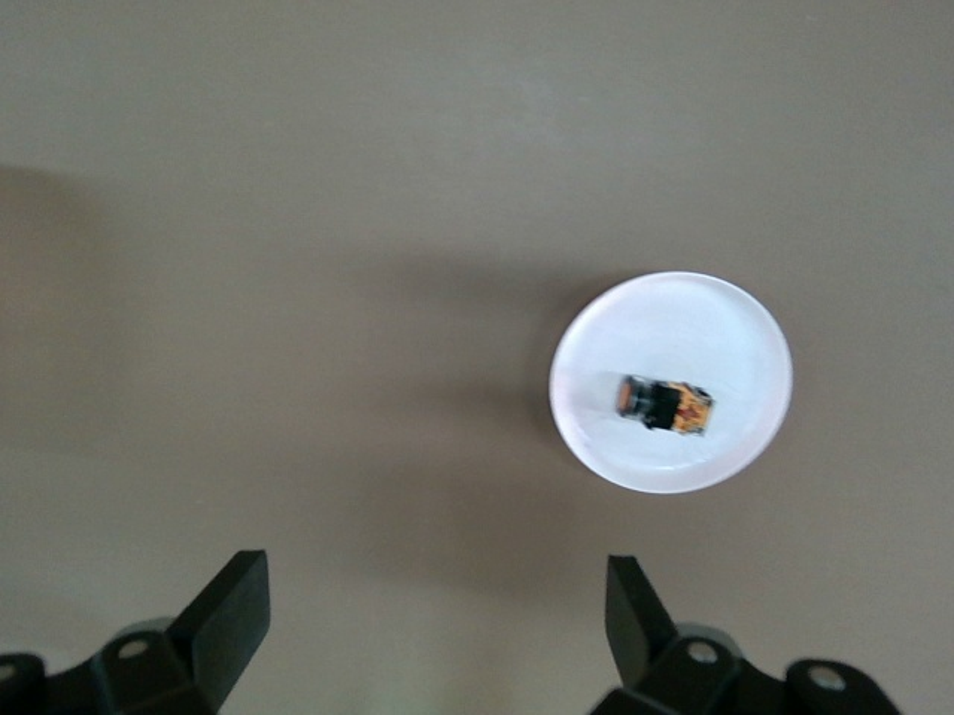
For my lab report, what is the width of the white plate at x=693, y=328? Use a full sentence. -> The real width of the white plate at x=693, y=328 is roughly 7.4 in.
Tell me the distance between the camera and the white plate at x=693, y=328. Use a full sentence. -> In this image, the depth of the white plate at x=693, y=328 is roughly 18.0 in.
